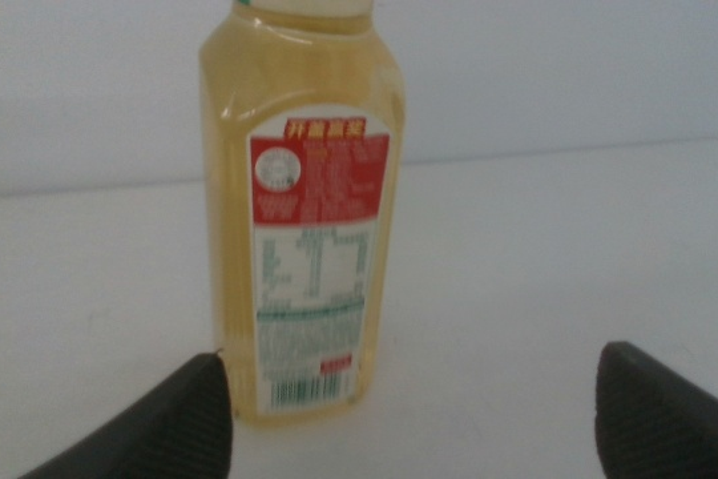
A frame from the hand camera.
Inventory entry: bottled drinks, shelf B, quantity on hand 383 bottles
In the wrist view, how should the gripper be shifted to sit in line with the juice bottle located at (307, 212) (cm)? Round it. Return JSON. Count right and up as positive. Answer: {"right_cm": -3, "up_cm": 1}
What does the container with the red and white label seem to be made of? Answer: Clear plastic
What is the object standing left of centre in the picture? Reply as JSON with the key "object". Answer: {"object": "bottle of yellowish liquid"}
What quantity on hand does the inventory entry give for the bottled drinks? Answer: The entry gives a quantity on hand of 383 bottles.
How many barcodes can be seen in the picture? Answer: There is one barcode in the picture.
